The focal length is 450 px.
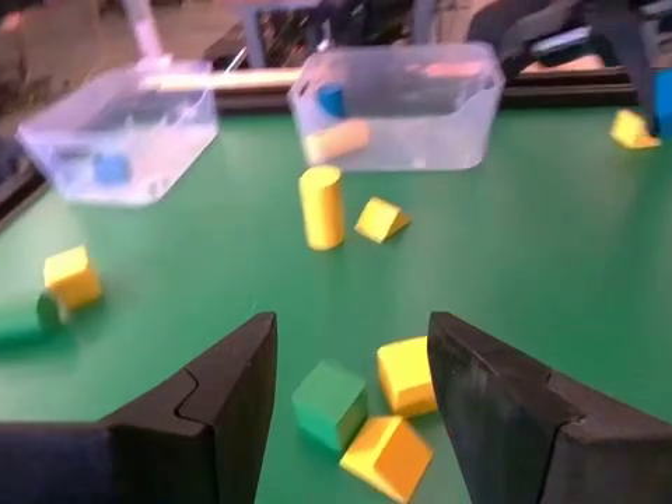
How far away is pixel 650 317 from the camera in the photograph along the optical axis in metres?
0.300

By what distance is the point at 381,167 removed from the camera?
466mm

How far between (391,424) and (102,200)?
387 millimetres

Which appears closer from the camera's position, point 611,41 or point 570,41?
point 611,41

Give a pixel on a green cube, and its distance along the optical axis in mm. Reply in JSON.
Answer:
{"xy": [331, 401], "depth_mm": 235}

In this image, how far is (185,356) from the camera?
1.002 feet

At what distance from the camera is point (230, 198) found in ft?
1.493

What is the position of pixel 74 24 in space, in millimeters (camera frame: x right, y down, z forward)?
(-2816, -2454, 4750)

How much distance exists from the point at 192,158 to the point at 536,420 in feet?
1.669

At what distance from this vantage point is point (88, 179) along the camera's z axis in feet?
1.472

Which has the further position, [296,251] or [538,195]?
[538,195]

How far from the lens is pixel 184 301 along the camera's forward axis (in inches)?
13.67

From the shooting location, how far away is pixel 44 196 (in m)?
0.495

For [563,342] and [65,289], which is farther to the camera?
[65,289]

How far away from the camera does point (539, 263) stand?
34.7cm

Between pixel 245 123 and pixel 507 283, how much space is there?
401 millimetres

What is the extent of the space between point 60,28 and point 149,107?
5.318m

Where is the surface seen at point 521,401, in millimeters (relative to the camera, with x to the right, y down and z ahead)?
(28, 22, 69)
